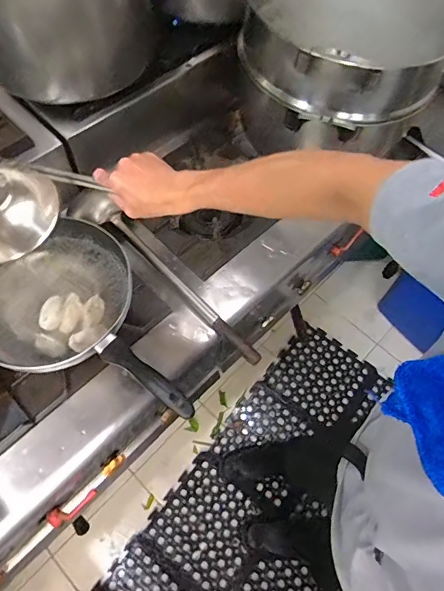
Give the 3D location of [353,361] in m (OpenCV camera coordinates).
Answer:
(0.475, 0.238, 1.509)

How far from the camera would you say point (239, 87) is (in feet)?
2.964

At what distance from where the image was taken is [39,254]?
2.548ft

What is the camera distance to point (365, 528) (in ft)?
1.675

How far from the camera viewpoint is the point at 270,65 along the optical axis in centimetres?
73.1

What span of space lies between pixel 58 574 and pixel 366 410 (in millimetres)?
1058

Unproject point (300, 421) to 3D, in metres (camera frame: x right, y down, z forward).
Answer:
(0.263, 0.423, 1.401)

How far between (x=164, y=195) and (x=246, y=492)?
1.085 metres

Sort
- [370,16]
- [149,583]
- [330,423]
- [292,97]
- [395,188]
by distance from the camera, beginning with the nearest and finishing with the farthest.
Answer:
[395,188] < [292,97] < [370,16] < [149,583] < [330,423]

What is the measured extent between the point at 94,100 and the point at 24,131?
0.478ft

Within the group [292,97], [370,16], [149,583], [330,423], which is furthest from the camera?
[330,423]

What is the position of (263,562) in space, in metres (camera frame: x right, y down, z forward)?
(0.121, 0.781, 1.222)

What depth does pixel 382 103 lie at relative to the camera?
2.498ft

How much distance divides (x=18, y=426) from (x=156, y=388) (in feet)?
0.870

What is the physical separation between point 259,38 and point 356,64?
0.167 meters

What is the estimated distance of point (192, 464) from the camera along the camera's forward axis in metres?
1.333

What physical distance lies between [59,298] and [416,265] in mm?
581

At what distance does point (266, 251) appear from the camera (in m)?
0.869

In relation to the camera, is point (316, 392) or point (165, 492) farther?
point (316, 392)

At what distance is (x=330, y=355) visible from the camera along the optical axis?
151.6 cm

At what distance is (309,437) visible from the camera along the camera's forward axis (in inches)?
54.23

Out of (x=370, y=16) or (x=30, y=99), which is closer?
(x=30, y=99)

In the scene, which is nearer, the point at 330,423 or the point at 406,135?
the point at 406,135
